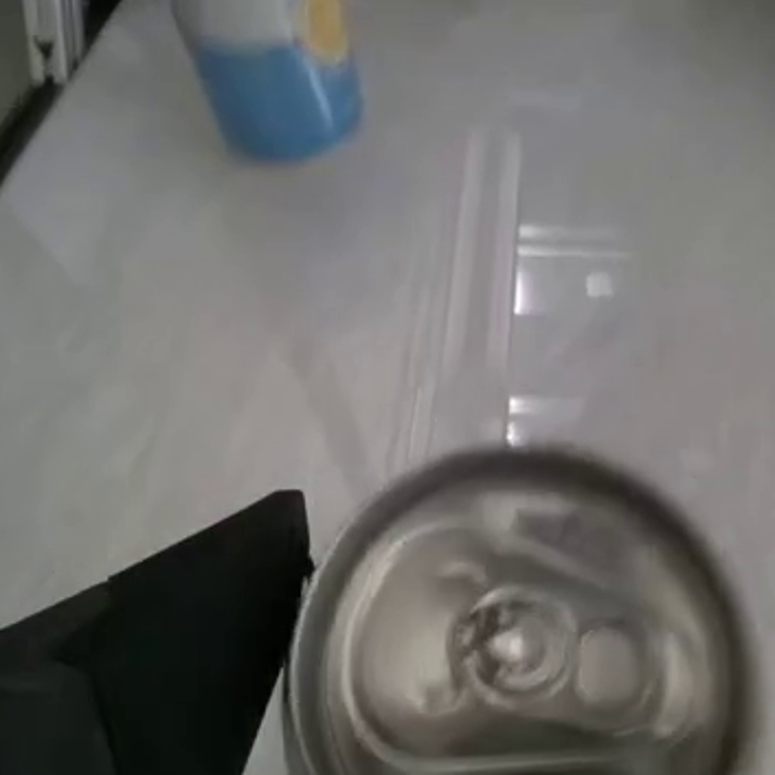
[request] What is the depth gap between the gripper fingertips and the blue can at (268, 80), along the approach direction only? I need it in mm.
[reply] 214 mm.
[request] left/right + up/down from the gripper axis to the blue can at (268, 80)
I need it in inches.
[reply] Left: 3.9 in, up: 3.0 in.
